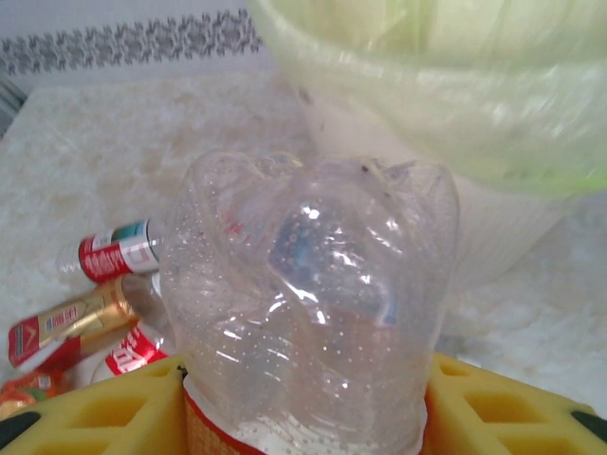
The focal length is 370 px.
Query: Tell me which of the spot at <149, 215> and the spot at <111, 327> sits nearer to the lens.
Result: spot at <111, 327>
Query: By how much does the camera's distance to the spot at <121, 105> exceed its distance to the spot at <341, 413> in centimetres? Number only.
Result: 60.3
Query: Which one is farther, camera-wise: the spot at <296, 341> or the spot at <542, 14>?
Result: spot at <542, 14>
